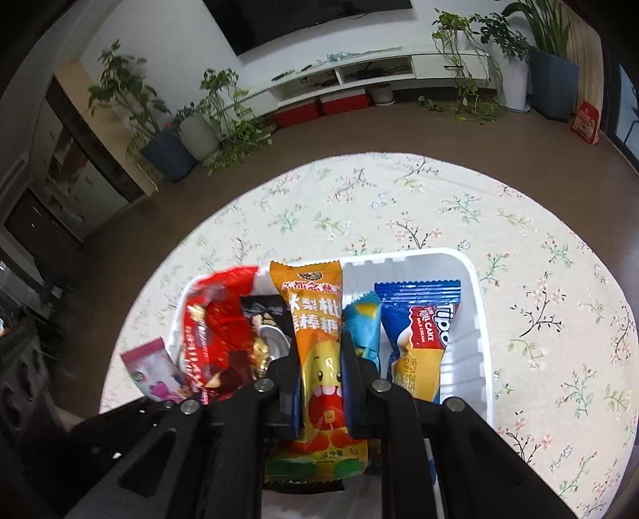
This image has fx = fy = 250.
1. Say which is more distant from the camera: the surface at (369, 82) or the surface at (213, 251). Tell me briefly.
The surface at (369, 82), it's more distant.
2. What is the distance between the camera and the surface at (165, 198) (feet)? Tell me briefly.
6.4 ft, roughly.
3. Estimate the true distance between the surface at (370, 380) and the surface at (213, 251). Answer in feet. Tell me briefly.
Roughly 1.0 ft in a straight line.
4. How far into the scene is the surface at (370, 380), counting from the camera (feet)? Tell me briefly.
Roughly 0.3 ft from the viewpoint.
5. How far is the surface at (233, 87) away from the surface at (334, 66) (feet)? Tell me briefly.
Close to 2.6 ft.
